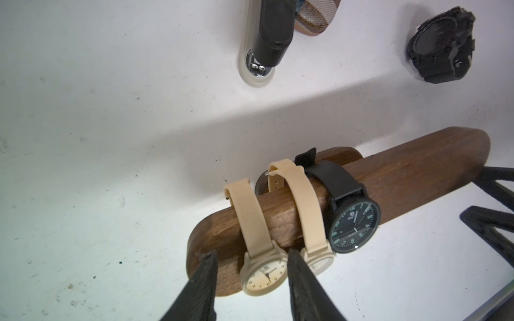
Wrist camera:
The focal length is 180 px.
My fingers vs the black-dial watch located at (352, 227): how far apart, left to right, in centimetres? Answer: 6.4 cm right, approximately.
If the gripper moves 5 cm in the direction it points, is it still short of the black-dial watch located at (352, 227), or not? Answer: no
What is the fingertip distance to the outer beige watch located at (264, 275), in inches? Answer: 0.6 in in a straight line.
